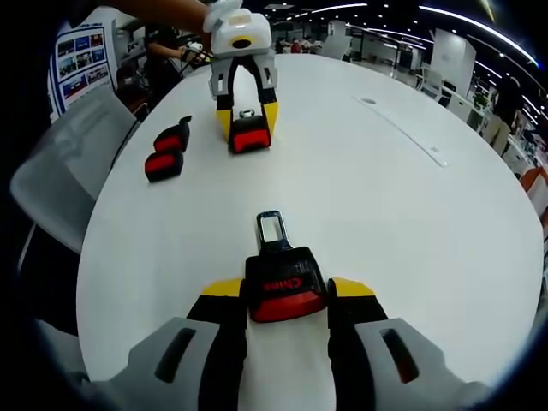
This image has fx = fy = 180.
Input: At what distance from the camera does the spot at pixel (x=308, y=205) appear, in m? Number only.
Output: 0.168
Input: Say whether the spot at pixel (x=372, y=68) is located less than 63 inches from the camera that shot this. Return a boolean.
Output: False
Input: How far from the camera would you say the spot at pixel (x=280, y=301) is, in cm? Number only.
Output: 9.3
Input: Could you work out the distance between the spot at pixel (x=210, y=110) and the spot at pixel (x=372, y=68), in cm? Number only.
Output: 616.4
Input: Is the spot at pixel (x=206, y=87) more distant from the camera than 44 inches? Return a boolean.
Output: False
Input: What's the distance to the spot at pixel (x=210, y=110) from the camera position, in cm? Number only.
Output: 34.6
